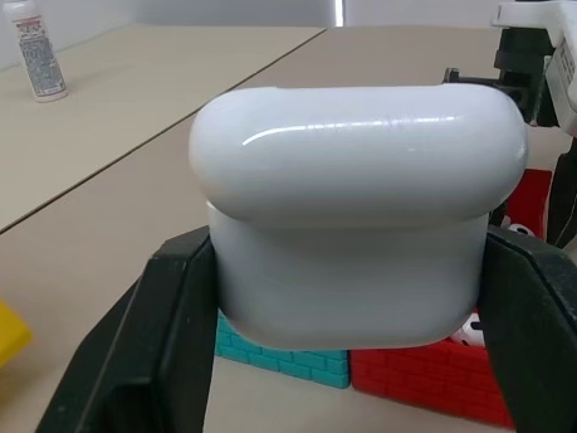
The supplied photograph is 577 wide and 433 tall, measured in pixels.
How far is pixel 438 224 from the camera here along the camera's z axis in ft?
0.260

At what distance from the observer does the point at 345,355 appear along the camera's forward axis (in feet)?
0.618

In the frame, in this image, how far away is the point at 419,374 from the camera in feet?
0.581

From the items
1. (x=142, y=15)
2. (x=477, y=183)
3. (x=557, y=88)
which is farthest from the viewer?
(x=142, y=15)

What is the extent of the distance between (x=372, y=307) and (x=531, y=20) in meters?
0.168

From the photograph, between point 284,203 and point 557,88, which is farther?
point 557,88

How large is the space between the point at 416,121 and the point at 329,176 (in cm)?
1.5

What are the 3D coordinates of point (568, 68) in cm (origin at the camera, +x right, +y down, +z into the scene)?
(9.2, -4.9, 15.9)

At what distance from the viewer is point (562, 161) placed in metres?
0.231

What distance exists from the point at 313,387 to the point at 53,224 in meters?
0.221

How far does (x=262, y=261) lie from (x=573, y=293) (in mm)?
48

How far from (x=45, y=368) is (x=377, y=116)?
8.07 inches

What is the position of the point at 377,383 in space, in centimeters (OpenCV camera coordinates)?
(3.4, 6.4, 18.7)

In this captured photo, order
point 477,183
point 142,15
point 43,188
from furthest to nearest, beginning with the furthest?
1. point 142,15
2. point 43,188
3. point 477,183

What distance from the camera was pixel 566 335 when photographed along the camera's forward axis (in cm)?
6.3

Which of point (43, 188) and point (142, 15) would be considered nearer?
point (43, 188)

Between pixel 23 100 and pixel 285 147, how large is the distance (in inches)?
23.53

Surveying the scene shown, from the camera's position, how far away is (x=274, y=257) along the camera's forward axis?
0.084 metres

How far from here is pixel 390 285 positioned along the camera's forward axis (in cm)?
8.7

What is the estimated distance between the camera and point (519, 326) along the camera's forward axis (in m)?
0.075

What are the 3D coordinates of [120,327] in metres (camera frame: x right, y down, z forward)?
(-0.023, 0.015, 0.067)

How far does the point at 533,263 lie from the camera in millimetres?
75
